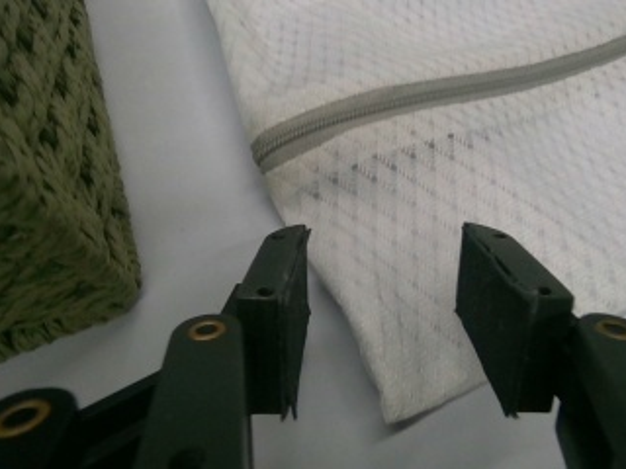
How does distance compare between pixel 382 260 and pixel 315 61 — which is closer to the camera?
pixel 382 260

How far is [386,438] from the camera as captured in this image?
0.323ft

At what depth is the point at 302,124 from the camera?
125 millimetres

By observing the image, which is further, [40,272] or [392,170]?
[392,170]

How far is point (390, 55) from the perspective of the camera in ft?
0.512

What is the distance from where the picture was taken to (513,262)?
7.7 centimetres

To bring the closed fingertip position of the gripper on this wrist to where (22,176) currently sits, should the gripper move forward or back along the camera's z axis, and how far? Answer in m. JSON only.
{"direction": "back", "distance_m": 0.037}

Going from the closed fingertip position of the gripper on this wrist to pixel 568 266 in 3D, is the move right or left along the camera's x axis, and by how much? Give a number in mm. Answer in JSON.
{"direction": "right", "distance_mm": 46}

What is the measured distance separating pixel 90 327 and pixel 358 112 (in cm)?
10.0

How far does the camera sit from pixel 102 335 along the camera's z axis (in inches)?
4.52

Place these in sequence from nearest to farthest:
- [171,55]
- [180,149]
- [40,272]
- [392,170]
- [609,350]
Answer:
1. [609,350]
2. [40,272]
3. [392,170]
4. [180,149]
5. [171,55]

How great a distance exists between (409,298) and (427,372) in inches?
0.83

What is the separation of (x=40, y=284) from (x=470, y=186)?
10.8 cm

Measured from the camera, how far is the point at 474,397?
0.101 m

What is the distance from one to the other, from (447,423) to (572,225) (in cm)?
6.2

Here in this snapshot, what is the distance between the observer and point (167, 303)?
119mm

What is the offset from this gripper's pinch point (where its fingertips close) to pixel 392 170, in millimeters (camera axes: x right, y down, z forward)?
(5, -25, 6)

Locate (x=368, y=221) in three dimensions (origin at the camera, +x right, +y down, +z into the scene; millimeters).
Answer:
(15, -3, 110)

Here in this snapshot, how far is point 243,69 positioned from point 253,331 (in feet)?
0.366

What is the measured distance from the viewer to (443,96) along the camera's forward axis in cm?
14.5

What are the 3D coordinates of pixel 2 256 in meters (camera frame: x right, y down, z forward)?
(-0.058, 0.004, 0.083)

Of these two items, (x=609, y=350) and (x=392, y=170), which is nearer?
(x=609, y=350)

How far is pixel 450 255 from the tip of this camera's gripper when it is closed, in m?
0.019

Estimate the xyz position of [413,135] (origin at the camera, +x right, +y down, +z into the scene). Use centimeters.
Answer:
(3.2, -3.1, 13.2)

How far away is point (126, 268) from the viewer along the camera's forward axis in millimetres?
111

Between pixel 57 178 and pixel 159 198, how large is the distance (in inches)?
1.73

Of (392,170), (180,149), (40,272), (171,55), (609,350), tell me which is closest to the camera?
(609,350)
